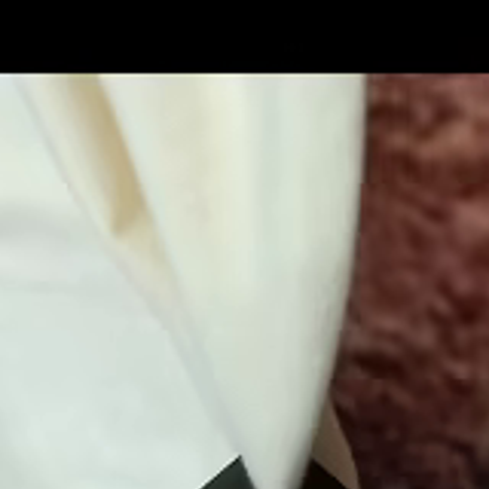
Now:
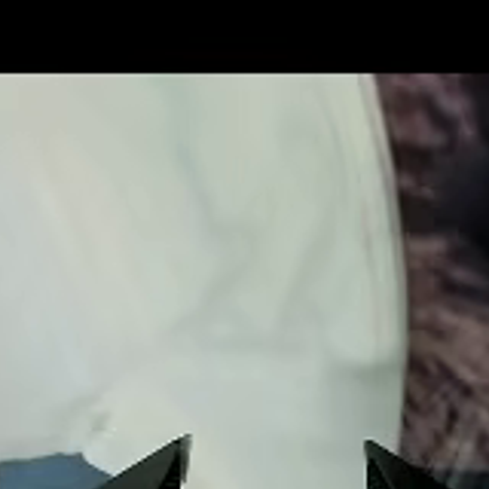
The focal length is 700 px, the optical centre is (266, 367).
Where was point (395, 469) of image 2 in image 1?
on the gripper
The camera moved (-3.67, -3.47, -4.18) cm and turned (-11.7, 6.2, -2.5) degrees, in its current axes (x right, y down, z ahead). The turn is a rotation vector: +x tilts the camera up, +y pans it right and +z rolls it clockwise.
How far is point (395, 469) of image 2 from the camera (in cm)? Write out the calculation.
In image 1: it moves with the camera, so can't triangulate
Estimated depth ≈ 17.5 cm
